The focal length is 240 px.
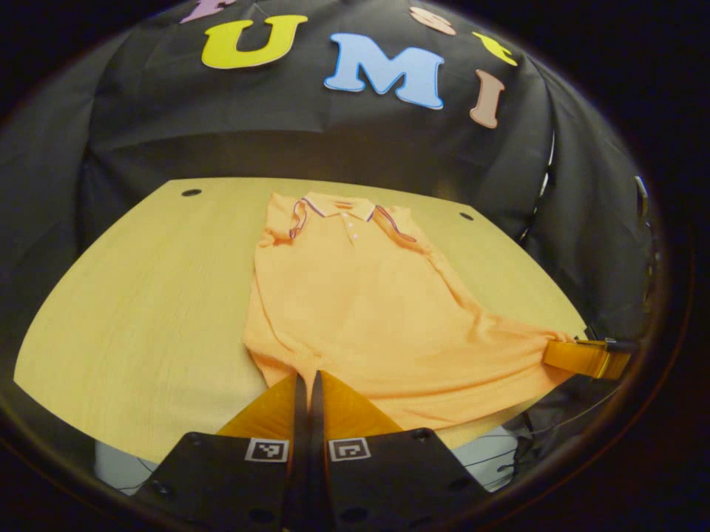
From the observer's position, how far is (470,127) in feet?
2.142

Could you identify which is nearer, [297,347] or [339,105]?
[297,347]

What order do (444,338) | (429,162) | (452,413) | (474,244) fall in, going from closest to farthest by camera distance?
(452,413), (444,338), (474,244), (429,162)

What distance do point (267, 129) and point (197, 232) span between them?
1.470 ft

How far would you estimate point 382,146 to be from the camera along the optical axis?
0.677 m

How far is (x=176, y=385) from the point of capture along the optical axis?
0.153 m

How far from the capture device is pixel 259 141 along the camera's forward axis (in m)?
0.589

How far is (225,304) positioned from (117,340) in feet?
0.518

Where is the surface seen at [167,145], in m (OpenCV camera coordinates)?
(-0.590, -0.474, 0.503)

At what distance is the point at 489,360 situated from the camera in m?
0.248

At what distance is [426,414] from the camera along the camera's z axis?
0.182 meters

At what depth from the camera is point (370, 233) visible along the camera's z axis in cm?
47.8

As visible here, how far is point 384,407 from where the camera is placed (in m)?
0.186

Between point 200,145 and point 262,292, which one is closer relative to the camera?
point 262,292

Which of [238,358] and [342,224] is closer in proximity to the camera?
[238,358]

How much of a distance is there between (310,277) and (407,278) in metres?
0.155

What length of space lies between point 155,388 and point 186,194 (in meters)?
0.582

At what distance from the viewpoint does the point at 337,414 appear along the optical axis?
0.091m

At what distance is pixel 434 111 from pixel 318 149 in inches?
17.26

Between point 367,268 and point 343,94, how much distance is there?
1.990 feet

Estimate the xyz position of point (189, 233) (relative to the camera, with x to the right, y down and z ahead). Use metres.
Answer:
(-0.306, -0.074, 0.362)

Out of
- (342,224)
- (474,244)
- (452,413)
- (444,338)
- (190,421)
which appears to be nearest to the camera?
(190,421)

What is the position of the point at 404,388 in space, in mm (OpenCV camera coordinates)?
(55, 136, 205)
